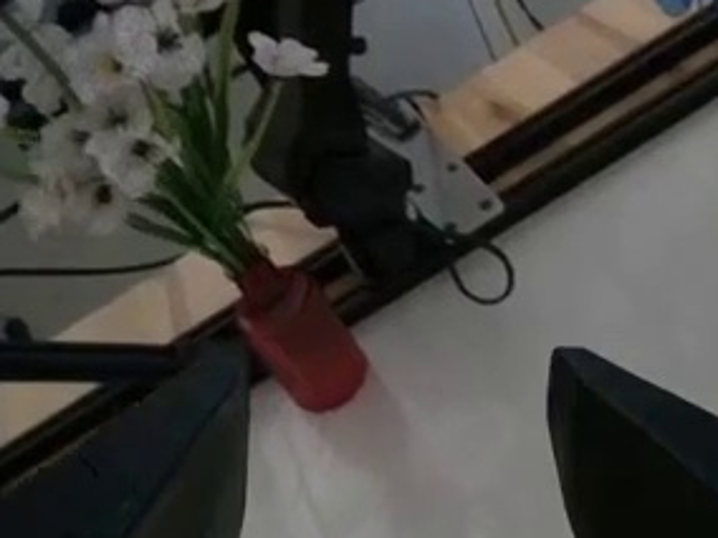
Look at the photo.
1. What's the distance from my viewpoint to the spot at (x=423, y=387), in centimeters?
54.7
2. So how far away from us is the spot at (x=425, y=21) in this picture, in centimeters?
236.1
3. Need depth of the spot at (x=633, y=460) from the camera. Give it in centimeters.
8.5
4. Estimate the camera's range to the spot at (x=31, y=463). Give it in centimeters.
63.4
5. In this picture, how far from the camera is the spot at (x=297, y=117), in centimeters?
49.7
